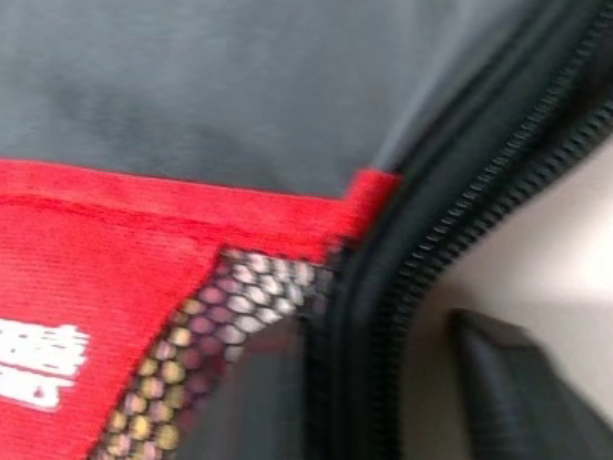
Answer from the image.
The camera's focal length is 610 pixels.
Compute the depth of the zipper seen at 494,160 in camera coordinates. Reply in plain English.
The zipper seen at 494,160 lies at roughly 3.3 inches from the camera.
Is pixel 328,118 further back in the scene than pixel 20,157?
No.
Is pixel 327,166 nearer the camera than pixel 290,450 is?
No.
